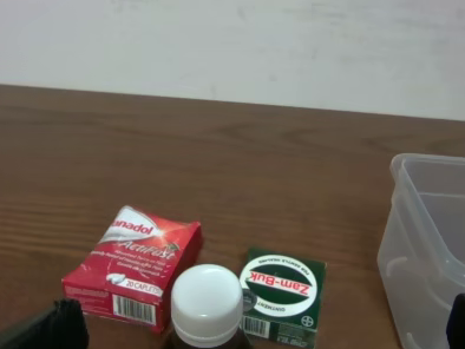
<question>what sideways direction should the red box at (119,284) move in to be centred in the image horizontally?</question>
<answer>Right.</answer>
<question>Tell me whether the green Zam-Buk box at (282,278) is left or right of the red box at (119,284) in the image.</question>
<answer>Right.</answer>
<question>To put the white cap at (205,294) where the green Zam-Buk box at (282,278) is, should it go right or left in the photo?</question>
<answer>Right.</answer>
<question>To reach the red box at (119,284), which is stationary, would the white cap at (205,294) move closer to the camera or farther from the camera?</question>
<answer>Farther.</answer>
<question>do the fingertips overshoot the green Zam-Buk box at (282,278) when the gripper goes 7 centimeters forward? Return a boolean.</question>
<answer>False</answer>
